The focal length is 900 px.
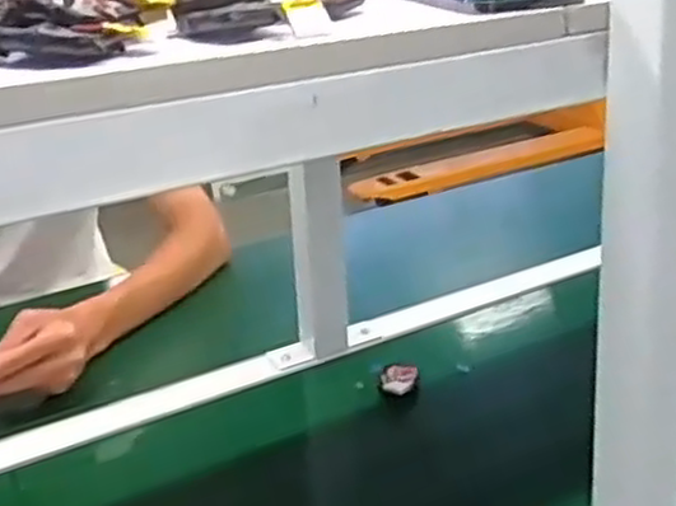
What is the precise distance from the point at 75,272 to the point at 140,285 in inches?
10.11

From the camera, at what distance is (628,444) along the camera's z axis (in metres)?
0.559

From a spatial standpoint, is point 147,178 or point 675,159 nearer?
point 147,178

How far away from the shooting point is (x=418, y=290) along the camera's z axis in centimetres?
129.8

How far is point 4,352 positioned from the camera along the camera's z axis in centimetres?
87.4

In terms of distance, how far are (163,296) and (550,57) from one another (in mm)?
665

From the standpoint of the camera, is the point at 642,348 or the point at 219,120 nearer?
the point at 219,120

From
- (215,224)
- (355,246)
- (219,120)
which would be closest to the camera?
(219,120)

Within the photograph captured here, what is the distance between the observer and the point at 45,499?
795 millimetres

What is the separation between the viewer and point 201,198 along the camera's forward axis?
1086 mm

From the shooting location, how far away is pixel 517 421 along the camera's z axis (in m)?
1.111

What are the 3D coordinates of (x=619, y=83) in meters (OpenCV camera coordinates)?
(0.155, -0.094, 0.479)

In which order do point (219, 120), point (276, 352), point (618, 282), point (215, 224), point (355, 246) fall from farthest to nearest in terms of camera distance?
point (355, 246) → point (215, 224) → point (276, 352) → point (618, 282) → point (219, 120)

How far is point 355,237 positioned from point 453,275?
6.55 inches

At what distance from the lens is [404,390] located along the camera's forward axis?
0.855m

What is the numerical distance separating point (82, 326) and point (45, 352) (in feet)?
0.160

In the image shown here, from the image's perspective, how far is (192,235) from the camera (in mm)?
1080

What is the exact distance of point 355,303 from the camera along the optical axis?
1346 millimetres

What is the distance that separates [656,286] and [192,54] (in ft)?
0.945

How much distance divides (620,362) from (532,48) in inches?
7.78

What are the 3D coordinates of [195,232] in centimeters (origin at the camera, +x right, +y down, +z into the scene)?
(-16.6, -2.8, 108.1)

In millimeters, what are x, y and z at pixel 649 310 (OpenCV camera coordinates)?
(179, 32, 513)
